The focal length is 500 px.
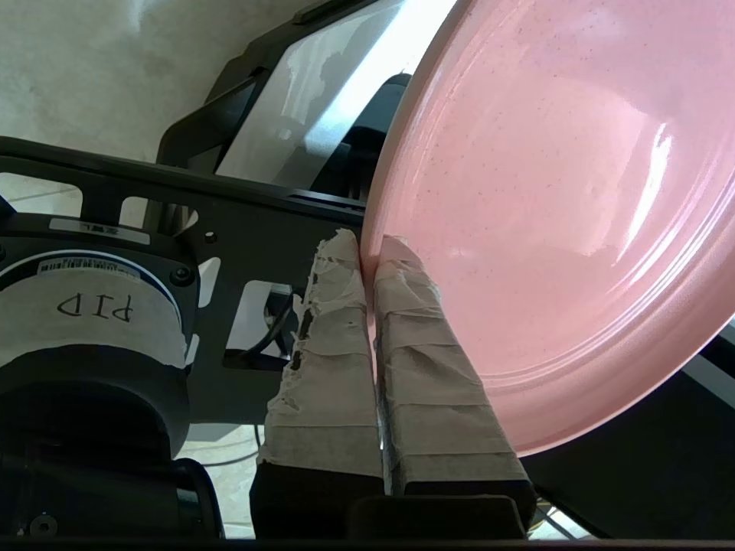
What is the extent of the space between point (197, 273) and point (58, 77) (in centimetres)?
48.3

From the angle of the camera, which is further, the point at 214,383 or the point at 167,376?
the point at 214,383

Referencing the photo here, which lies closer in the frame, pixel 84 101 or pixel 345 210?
pixel 345 210

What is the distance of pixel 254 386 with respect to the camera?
0.304m

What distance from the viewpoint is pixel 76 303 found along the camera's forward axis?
0.595 feet

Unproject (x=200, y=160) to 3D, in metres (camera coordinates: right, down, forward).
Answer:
(-0.159, -0.110, 0.465)

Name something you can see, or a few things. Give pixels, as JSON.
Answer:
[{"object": "pink plate", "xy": [568, 200]}]

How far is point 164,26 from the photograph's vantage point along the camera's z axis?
568mm

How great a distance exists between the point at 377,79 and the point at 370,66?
0.013m

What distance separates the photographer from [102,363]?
162mm

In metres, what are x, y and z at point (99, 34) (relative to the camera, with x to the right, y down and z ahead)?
(-0.308, -0.278, 0.548)

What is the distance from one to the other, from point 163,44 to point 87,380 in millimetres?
545

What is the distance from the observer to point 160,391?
0.174m

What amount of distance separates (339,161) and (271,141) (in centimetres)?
8.0

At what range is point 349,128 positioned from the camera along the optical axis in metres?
0.457

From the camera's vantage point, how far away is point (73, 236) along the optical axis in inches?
8.05

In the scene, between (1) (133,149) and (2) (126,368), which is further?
(1) (133,149)

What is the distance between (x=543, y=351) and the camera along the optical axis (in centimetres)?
21.7
